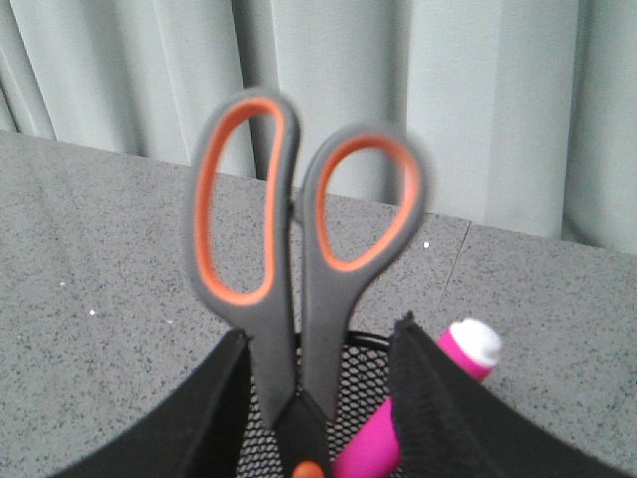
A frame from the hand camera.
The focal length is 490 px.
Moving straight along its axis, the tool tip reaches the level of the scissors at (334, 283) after 0.037 metres.
